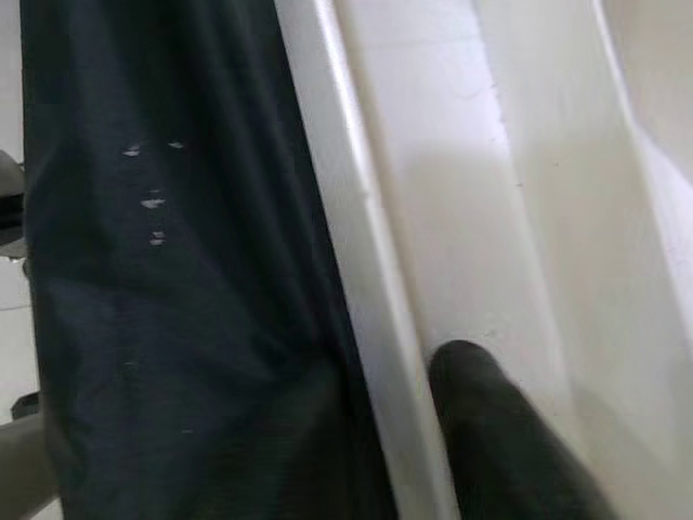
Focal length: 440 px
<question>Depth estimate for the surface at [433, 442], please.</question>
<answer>Close to 2.5 inches.</answer>
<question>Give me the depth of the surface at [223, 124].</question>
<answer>Maybe 3.8 inches.</answer>
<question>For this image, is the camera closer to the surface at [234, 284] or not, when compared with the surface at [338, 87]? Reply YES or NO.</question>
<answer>NO</answer>
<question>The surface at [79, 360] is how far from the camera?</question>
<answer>I'd estimate 3.5 inches.</answer>
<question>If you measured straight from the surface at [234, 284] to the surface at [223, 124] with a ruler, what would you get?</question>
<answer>Estimated: 1.4 inches.</answer>
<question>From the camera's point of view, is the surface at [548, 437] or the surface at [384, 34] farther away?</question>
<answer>The surface at [384, 34], it's more distant.</answer>
